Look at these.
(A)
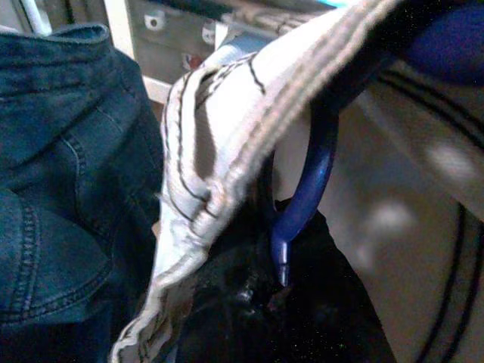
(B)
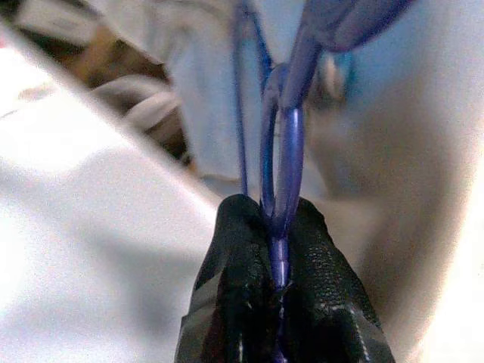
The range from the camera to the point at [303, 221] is 0.074 m.
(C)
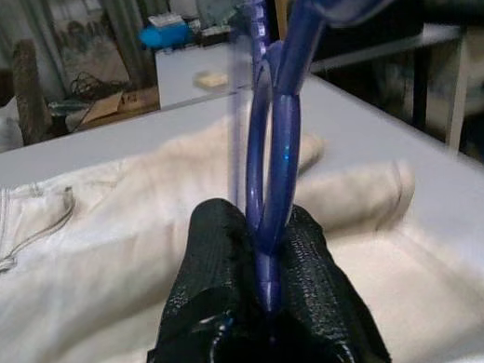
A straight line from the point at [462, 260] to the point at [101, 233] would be 0.323 m long.
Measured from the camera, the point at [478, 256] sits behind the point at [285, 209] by 0.225 m.
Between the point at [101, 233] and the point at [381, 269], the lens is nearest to the point at [381, 269].
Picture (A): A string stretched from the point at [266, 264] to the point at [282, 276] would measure 0.004 m.
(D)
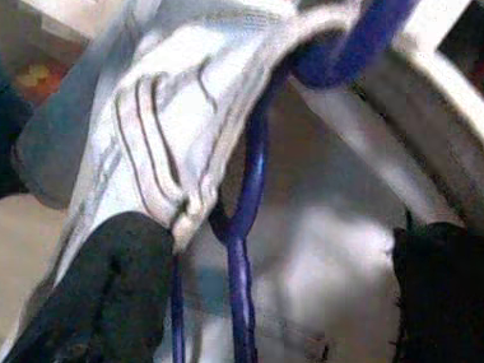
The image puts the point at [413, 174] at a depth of 0.093 m.
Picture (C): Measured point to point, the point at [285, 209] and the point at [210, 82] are 0.810 m apart.
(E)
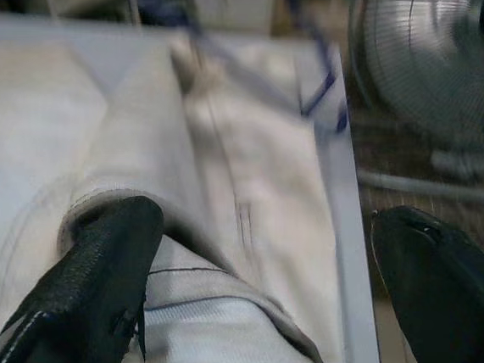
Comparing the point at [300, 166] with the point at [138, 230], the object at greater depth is the point at [300, 166].
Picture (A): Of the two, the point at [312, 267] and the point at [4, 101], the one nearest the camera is the point at [312, 267].
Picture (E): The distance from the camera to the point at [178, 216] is 0.124 m.
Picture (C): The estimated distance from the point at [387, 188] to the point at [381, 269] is 0.077 m.
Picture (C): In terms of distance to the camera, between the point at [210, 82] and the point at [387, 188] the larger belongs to the point at [210, 82].
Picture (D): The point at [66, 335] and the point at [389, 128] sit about 0.063 m from each other.
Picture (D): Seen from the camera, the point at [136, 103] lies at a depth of 0.107 m.
